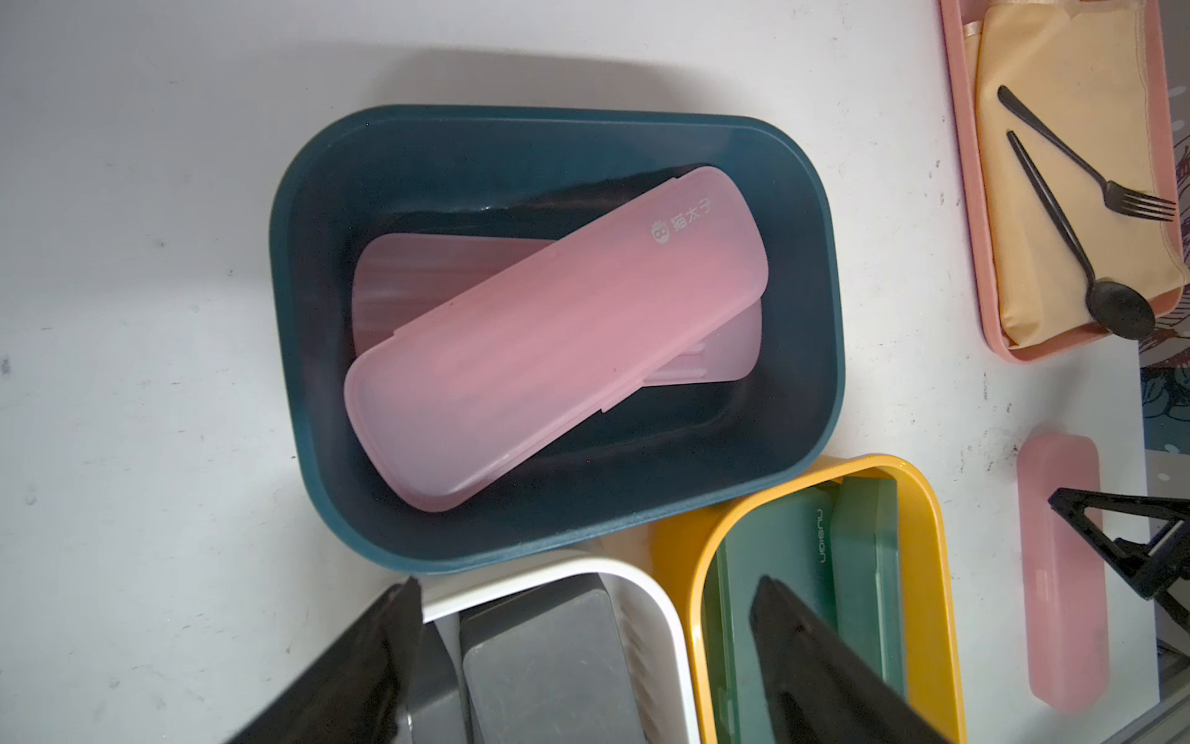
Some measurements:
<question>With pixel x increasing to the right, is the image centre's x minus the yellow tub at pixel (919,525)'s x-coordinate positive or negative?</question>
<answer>negative</answer>
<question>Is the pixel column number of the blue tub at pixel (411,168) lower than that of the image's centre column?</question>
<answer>yes</answer>
